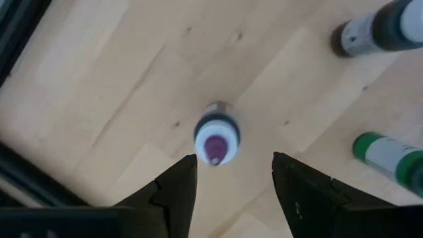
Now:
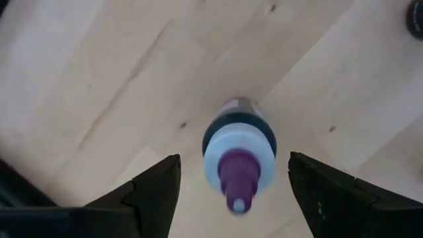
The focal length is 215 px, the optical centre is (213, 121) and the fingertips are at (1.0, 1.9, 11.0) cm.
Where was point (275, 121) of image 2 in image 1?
[245, 118]
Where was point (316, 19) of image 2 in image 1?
[270, 45]
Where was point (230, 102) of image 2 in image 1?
[211, 105]
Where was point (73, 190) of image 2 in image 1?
[88, 182]
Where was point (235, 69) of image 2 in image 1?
[214, 80]
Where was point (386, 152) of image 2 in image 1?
[326, 137]
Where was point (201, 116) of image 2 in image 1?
[189, 116]
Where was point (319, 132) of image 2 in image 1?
[278, 125]
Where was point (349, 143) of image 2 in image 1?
[299, 132]
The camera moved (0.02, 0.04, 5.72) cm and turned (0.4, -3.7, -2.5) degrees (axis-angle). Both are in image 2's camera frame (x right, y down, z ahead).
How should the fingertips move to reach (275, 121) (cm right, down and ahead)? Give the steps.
Match in image 1: (245, 118)
Lens distortion: small
With the camera's turn undone = (245, 118) rotated by (-0.4, 3.7, 2.5) degrees = (259, 121)
Shift in x = 259 - 275 = -16 px
Pixels from centre = 259 - 213 = 46 px
Depth = (focal length × move right - pixels from centre × move ahead) / shift = (215 × 0.02 - 46 × 5.72) / (-16) = (4.3 - 263.12) / (-16) = -258.82 / (-16) = 16.2 cm
Right of the camera = (x - centre x) × depth / focal length = (275 - 213) × 16.2 / 215 = 4.7 cm
Down from the camera = (y - centre y) × depth / focal length = (121 - 121) × 16.2 / 215 = 0.0 cm
Offset = (right, down, depth) - fingertips = (4.7, 0.0, 16.2) - (1.0, 1.9, 11.0) = (3.7, -1.9, 5.2) cm
If I closed now, would that point be between the fingertips? no
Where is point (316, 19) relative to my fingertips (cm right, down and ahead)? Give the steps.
Match in image 1: (270, 45)
Lens distortion: small
With the camera's turn undone = (270, 45) rotated by (-0.4, 3.7, 2.5) degrees = (288, 48)
Shift in y = 48 - 19 = 29 px
Pixels from centre = 48 - 121 = -73 px
Depth = (focal length × move down - pixels from centre × move ahead) / shift = (215 × 0.04 - (-73) × 5.72) / 29 = (8.6 - (-417.56)) / 29 = 426.16 / 29 = 14.7 cm
Right of the camera = (x - centre x) × depth / focal length = (316 - 213) × 14.7 / 215 = 7.0 cm
Down from the camera = (y - centre y) × depth / focal length = (19 - 121) × 14.7 / 215 = -7.0 cm
Offset = (right, down, depth) - fingertips = (7.0, -7.0, 14.7) - (1.0, 1.9, 11.0) = (6.0, -8.9, 3.7) cm
If I closed now, would that point be between the fingertips? no
